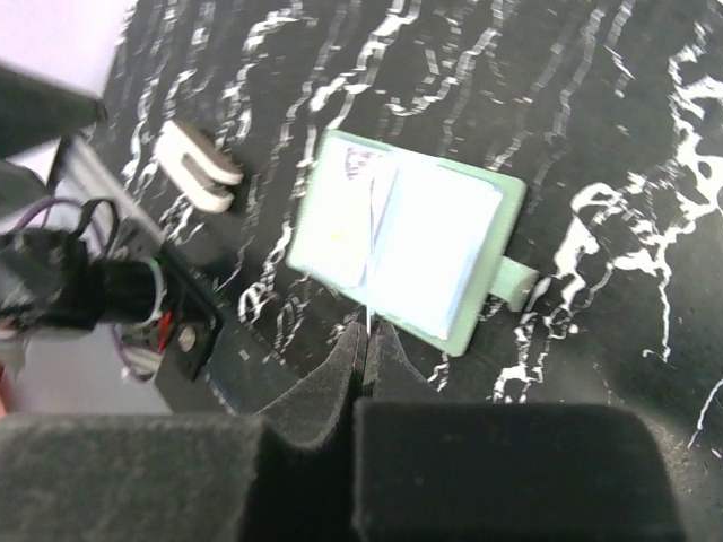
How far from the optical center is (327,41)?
14.52 inches

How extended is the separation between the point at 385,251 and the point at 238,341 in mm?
176

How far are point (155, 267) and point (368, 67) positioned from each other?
27.3 cm

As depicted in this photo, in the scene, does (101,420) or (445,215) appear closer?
(101,420)

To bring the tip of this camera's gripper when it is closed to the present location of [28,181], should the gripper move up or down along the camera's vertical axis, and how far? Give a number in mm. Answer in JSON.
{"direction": "up", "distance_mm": 51}

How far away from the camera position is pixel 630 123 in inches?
9.10

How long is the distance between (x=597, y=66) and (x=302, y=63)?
8.85 inches

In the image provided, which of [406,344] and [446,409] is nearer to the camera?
[446,409]

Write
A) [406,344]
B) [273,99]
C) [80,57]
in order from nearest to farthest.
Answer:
[406,344]
[273,99]
[80,57]

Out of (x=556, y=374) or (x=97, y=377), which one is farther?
(x=97, y=377)

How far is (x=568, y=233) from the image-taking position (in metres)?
0.247

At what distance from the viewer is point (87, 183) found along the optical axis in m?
0.615

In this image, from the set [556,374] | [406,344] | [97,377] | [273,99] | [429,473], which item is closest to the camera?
[429,473]

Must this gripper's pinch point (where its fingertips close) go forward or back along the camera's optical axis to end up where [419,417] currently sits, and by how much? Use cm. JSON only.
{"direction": "back", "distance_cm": 11.6}

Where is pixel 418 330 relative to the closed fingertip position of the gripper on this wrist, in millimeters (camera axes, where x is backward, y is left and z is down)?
(-141, -32, 16)

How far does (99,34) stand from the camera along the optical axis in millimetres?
610

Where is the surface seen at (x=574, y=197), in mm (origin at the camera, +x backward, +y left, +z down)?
(-247, -111, -38)

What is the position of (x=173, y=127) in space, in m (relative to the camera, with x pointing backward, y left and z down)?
(-0.444, 0.165, -0.127)

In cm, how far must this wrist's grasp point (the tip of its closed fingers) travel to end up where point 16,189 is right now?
13.7

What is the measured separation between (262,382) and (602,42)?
325mm

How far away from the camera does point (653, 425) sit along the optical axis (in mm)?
217

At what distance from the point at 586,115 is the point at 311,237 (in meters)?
0.190

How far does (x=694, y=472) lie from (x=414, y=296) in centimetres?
16.2

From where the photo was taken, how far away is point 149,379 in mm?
496

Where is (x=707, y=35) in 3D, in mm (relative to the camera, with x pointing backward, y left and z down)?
(-213, -159, -108)

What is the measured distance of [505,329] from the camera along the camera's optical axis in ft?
0.872

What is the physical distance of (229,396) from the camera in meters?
0.419
